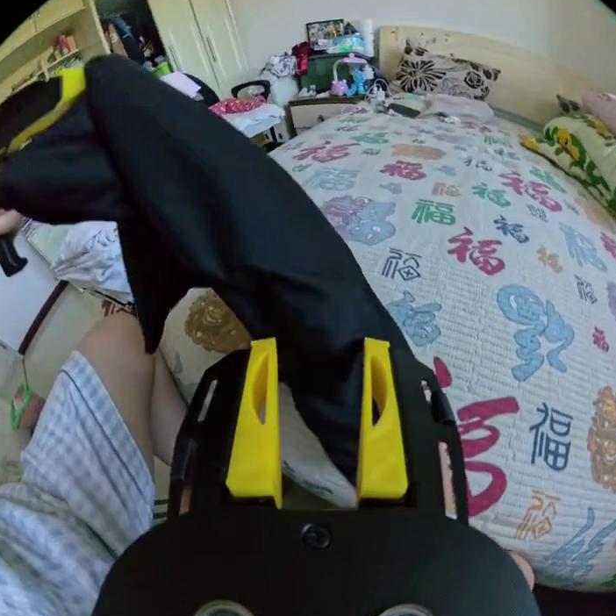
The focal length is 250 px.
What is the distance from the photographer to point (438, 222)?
474 mm

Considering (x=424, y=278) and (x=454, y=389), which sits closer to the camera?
(x=454, y=389)

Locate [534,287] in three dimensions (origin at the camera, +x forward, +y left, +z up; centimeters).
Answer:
(33.8, -41.1, 5.6)

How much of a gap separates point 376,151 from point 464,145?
0.391 metres

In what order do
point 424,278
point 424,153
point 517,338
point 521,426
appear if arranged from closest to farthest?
1. point 521,426
2. point 517,338
3. point 424,278
4. point 424,153

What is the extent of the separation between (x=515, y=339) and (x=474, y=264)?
158 mm

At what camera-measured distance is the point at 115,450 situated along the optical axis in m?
0.241

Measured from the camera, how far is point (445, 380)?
285 mm

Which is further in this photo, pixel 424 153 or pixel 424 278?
pixel 424 153

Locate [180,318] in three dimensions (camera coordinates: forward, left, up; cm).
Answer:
(44.4, 24.5, -1.3)

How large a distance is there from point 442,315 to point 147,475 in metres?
0.519

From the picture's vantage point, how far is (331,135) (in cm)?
96.1

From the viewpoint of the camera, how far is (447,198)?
52.4 centimetres

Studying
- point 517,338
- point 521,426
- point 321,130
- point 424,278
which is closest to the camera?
point 521,426

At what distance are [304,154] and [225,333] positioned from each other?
2.495 ft

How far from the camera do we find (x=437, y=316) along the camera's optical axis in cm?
34.3

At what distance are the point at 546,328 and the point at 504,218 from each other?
300mm

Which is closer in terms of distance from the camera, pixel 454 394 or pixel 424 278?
pixel 454 394

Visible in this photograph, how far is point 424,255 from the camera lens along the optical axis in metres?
0.421

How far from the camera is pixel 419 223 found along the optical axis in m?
0.481

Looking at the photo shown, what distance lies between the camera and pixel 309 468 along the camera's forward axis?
285 millimetres

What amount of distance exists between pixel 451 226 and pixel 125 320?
2.221 ft

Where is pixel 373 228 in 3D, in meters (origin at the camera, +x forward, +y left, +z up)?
(0.490, -0.131, 0.166)
